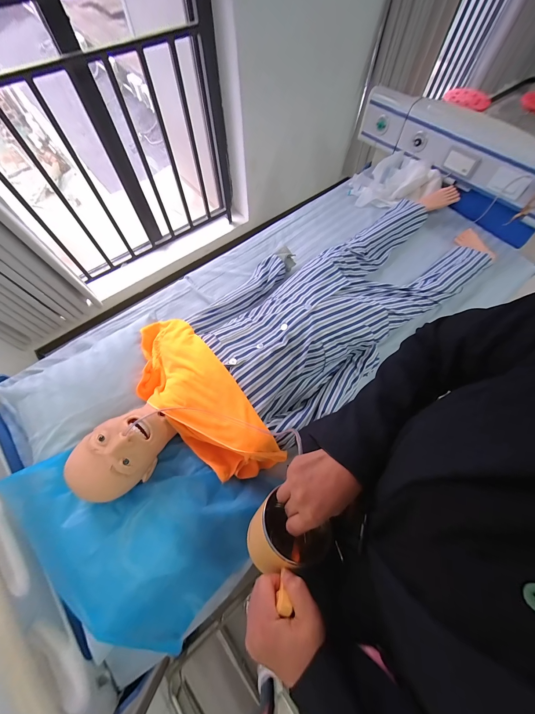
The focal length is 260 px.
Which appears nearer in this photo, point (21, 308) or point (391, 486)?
point (391, 486)

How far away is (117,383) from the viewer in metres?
0.68

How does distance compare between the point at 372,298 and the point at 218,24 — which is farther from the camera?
the point at 218,24

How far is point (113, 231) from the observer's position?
129.5 cm

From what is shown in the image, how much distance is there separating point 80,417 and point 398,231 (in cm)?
130.2

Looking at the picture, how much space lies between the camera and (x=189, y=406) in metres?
0.64

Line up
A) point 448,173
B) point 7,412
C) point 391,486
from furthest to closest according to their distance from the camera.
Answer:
1. point 448,173
2. point 7,412
3. point 391,486

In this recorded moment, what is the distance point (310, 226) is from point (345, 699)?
1.30 m

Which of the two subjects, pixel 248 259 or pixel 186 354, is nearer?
pixel 186 354

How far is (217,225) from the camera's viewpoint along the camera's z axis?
161.4 centimetres

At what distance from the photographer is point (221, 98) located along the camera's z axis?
112.0 cm

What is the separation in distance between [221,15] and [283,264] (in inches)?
35.20

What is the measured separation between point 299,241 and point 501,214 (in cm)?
85.7

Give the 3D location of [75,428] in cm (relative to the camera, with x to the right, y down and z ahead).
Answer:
(-47.5, 17.7, 64.1)

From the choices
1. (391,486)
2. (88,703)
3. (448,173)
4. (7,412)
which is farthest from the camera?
(448,173)

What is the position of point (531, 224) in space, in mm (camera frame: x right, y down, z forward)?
(1030, -517, 1008)

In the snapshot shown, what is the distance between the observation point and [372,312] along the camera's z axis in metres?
0.79

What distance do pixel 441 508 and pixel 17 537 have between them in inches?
30.58

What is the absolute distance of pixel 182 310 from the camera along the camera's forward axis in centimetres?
97.3

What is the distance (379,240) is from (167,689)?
5.317 ft

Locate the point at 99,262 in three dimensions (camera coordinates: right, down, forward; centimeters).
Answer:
(-92.7, -52.4, 142.9)

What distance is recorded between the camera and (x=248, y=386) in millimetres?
664

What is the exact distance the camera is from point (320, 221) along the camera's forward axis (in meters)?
1.18
